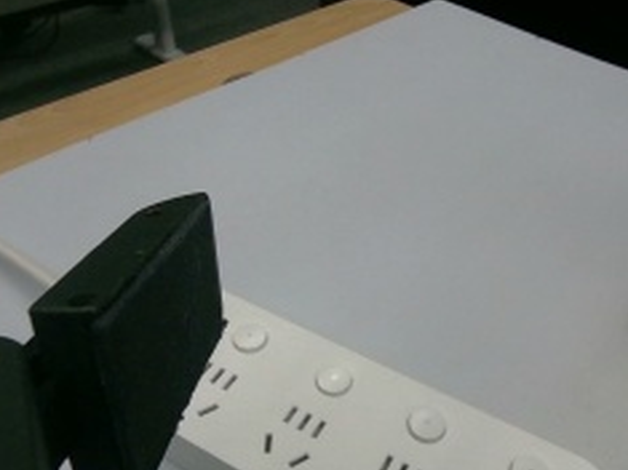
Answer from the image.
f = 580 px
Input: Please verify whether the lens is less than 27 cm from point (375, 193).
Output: No
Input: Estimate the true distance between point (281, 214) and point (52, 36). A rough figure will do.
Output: 199 cm
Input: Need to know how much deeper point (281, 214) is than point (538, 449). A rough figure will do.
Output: 15 cm
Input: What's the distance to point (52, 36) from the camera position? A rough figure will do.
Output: 205 cm
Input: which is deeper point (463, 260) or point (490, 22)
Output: Point (490, 22)
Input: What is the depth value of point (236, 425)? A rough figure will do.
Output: 22 cm
